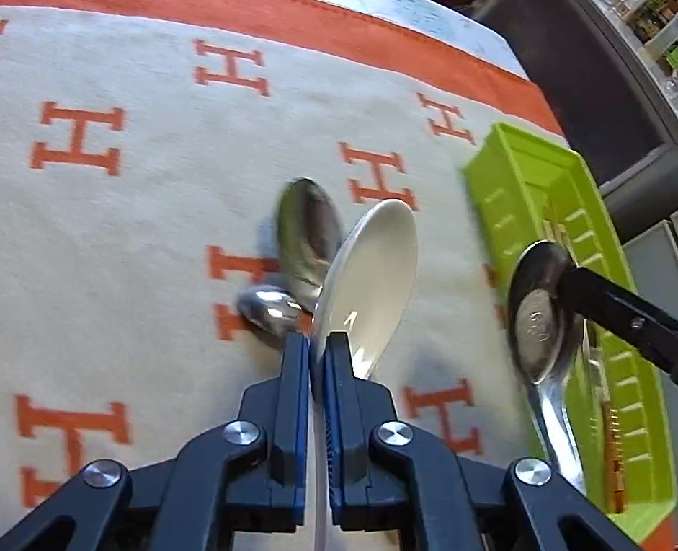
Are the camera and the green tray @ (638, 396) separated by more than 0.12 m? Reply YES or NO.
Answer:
YES.
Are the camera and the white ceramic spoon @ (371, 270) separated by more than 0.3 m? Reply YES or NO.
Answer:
NO.
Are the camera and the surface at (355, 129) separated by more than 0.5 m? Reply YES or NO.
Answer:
NO.
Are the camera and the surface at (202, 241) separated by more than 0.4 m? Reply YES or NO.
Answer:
NO.
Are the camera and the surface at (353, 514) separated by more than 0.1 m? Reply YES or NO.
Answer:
NO.
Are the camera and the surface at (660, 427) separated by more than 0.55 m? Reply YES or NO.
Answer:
NO.
